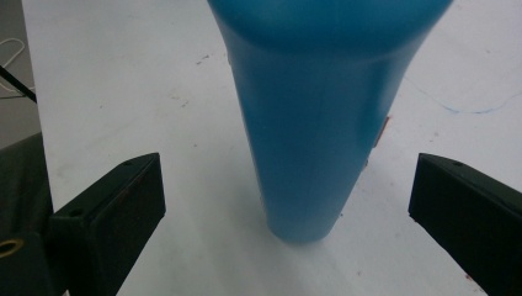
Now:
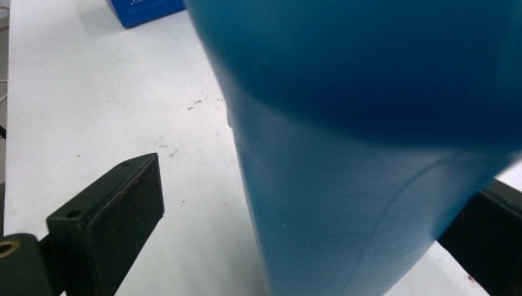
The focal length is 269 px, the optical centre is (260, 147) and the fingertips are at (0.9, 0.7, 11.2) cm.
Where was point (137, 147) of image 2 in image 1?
[152, 99]
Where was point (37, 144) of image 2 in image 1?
[63, 97]
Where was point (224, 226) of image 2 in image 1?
[231, 166]
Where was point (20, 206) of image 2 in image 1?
[57, 148]
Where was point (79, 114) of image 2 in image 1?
[97, 69]
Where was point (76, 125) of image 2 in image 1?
[96, 79]
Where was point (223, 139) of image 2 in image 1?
[229, 92]
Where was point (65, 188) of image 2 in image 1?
[93, 135]
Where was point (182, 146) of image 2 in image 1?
[192, 97]
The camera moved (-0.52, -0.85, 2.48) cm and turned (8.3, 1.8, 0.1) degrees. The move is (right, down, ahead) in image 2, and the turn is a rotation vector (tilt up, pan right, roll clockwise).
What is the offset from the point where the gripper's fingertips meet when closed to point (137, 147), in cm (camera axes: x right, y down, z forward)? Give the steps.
In image 1: (152, 99)
Lens distortion: small
With the camera's turn undone = (152, 99) rotated by (-8.3, -1.8, -0.1) degrees = (144, 138)
Parallax in y = 138 - 147 = -9 px, too small to triangulate
Depth ~ 22.1 cm
Right of the camera = (x - centre x) * depth / focal length = (137 - 260) * 22.1 / 269 = -10.1 cm
Down from the camera = (y - centre y) * depth / focal length = (147 - 147) * 22.1 / 269 = 0.0 cm
Offset = (right, down, depth) - fingertips = (-10.1, 0.0, 22.1) - (0.9, 0.7, 11.2) = (-11.0, -0.7, 10.9) cm
Would closing now pinch that exact spot? no
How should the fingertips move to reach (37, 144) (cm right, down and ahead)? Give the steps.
In image 1: (63, 97)
Lens distortion: small
With the camera's turn undone = (63, 97) rotated by (-8.3, -1.8, -0.1) degrees = (53, 136)
Parallax in x = 53 - 37 = 16 px
Pixels from centre = 53 - 260 = -207 px
Depth = (focal length * move right - pixels from centre * move ahead) / parallax = (269 * (-0.52) - (-207) * 2.48) / 16 = (-139.88 - (-513.36)) / 16 = 373.48 / 16 = 23.3 cm
Right of the camera ~ -19.6 cm
Down from the camera ~ -0.2 cm
Offset = (right, down, depth) - fingertips = (-19.6, -0.2, 23.3) - (0.9, 0.7, 11.2) = (-20.5, -0.9, 12.1) cm
Would closing now pinch that exact spot? no
